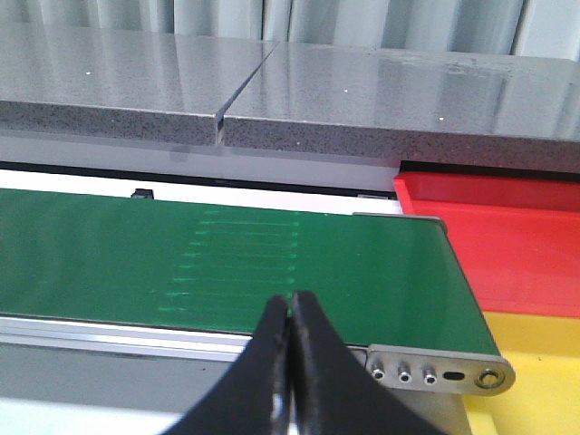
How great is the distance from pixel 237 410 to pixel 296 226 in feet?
0.966

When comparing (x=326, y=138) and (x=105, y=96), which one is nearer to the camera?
(x=326, y=138)

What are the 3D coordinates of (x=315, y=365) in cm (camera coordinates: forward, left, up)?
(7.9, -0.5, -2.8)

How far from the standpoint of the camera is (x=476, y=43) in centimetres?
104.0

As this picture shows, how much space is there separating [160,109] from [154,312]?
12.91 inches

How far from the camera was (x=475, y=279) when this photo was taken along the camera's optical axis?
420mm

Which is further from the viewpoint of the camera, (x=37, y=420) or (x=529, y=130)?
(x=529, y=130)

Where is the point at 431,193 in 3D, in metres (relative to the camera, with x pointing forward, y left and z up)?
(0.552, -0.179, 0.017)

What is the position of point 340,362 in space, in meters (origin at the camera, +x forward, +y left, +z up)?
(0.080, -0.009, -0.028)

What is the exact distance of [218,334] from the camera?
25.4 centimetres

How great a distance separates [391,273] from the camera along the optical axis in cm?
31.1

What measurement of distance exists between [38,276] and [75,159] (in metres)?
0.327

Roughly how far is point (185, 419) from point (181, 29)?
115.2 centimetres

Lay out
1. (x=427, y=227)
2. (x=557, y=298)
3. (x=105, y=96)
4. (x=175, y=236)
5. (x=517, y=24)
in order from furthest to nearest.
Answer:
(x=517, y=24), (x=105, y=96), (x=557, y=298), (x=427, y=227), (x=175, y=236)

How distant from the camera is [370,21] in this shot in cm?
105.6

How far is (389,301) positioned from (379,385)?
0.723 ft

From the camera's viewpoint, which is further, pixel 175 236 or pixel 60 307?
pixel 175 236

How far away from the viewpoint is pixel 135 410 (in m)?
0.286

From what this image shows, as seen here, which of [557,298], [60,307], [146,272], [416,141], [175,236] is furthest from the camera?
[416,141]

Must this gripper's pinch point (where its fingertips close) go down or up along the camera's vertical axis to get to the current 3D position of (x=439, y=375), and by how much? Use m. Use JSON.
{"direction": "down", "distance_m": 0.061}

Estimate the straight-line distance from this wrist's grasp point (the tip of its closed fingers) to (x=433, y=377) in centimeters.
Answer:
16.2

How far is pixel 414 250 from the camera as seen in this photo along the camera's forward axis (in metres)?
0.338

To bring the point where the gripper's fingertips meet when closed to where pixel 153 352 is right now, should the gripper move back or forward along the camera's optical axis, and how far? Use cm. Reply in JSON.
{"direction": "forward", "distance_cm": 14.2}

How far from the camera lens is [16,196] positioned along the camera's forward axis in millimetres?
380

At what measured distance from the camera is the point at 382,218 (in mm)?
375

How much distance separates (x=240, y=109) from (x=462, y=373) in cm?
39.8

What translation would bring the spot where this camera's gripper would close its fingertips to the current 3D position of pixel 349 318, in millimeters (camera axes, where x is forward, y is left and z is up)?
(152, -35, -35)
